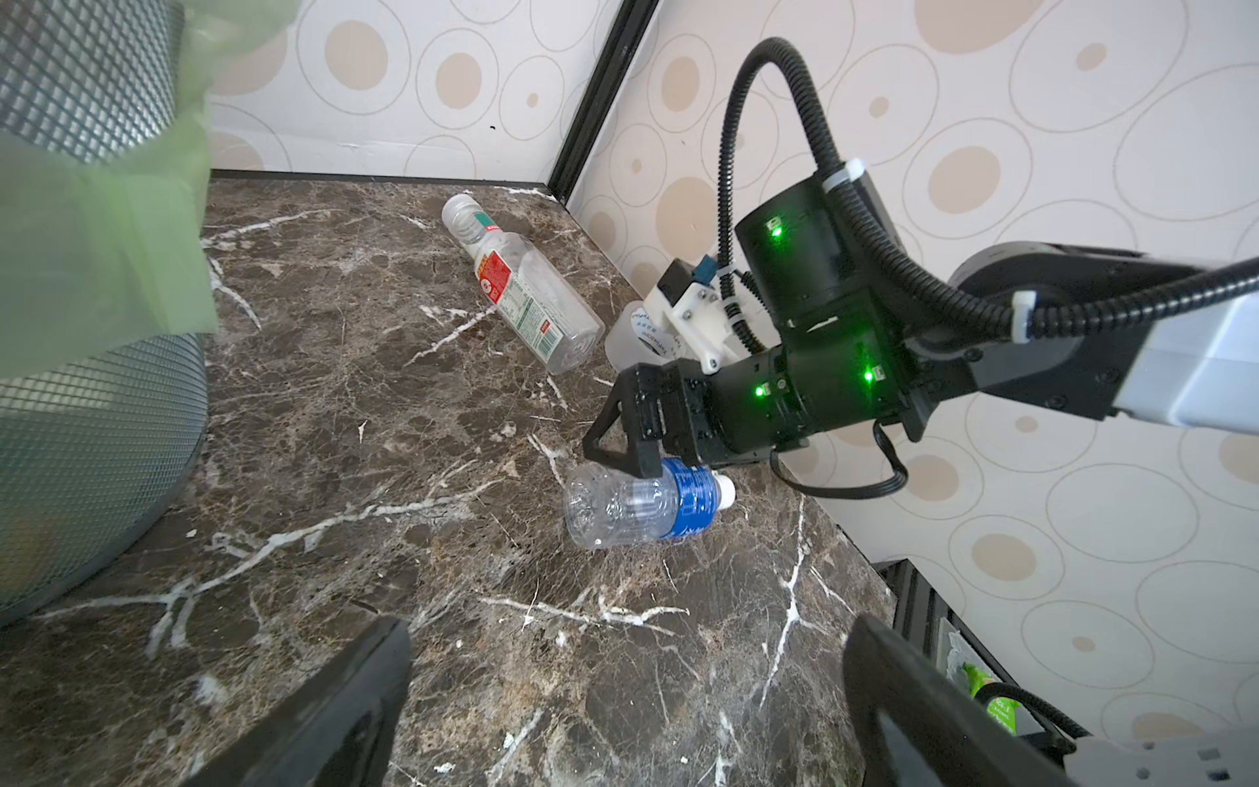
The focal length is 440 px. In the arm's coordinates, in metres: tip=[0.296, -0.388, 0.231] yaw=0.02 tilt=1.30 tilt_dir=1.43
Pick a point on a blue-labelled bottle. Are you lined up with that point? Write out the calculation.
Blue-labelled bottle: pixel (633, 507)
Going straight down, the gripper lands at: (410, 782)
Gap right in the picture ≈ 0.095 m
Gap up in the picture ≈ 0.140 m
Picture right, in the arm's axes = (cos(yaw), sin(yaw)) = (cos(0.02), sin(0.02)) = (1.000, 0.020)
Picture up, in the arm's axes = (-sin(yaw), cos(yaw)) = (-0.020, 1.000)
Move = gap right × picture right + gap up × picture up = 0.095 × (1.000, 0.020) + 0.140 × (-0.020, 1.000) = (0.092, 0.142) m
New position = tip + move = (0.296, -0.388) + (0.092, 0.142) = (0.388, -0.246) m
Length of the move = √(0.092² + 0.142²) = 0.169 m
Lined up (within 0.02 m)? 0.169 ≥ 0.02, so no
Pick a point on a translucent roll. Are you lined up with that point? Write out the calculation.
Translucent roll: pixel (637, 333)
Going straight down, the gripper lands at: (410, 782)
Gap right in the picture ≈ 0.125 m
Gap up in the picture ≈ 0.384 m
Picture right, in the arm's axes = (cos(yaw), sin(yaw)) = (cos(0.02), sin(0.02)) = (1.000, 0.020)
Picture up, in the arm's axes = (-sin(yaw), cos(yaw)) = (-0.020, 1.000)
Move = gap right × picture right + gap up × picture up = 0.125 × (1.000, 0.020) + 0.384 × (-0.020, 1.000) = (0.117, 0.387) m
New position = tip + move = (0.296, -0.388) + (0.117, 0.387) = (0.413, -0.001) m
Length of the move = √(0.117² + 0.387²) = 0.404 m
Lined up (within 0.02 m)? 0.404 ≥ 0.02, so no
